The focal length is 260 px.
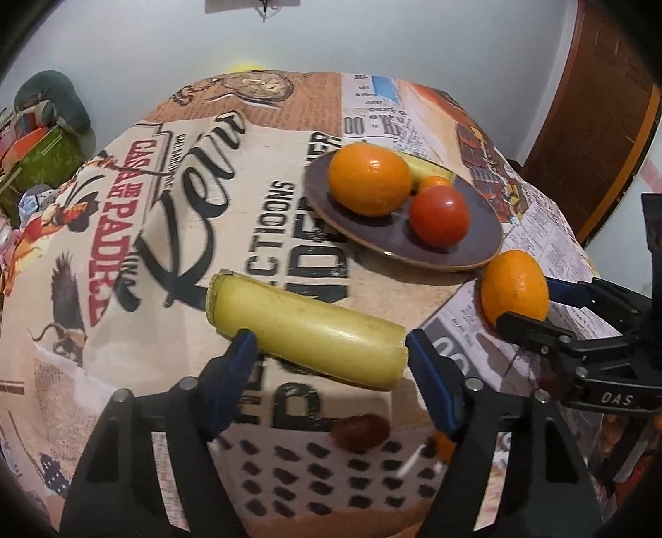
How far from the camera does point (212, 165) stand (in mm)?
220

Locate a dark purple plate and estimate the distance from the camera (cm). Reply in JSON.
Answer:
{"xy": [372, 244], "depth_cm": 16.0}

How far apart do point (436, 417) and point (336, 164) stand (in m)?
0.170

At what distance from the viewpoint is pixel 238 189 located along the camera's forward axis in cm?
21.9

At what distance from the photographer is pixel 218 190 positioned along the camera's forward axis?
0.212m

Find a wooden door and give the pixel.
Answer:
(591, 116)

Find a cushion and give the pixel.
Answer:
[66, 99]

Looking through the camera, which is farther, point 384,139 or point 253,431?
point 384,139

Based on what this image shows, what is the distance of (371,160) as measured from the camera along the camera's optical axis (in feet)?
0.567

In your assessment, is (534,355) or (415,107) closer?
(534,355)

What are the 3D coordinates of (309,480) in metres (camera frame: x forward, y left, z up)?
(0.092, 0.011, -0.104)

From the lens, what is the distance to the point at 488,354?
142 millimetres

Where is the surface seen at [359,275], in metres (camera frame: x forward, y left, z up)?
(0.172, -0.019, -0.006)

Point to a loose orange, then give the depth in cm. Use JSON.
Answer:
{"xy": [515, 287], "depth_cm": 13.3}

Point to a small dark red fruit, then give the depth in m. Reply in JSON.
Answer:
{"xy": [360, 433], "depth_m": 0.104}

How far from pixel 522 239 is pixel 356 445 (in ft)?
0.845

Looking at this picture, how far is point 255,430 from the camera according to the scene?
10.6 centimetres

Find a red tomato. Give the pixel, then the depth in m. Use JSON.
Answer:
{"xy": [439, 215], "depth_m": 0.163}

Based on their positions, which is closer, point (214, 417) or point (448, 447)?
point (214, 417)

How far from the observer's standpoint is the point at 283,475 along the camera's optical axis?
9.2 cm

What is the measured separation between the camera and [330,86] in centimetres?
40.2

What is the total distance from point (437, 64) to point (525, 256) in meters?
1.428

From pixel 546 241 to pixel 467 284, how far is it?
6.74 inches
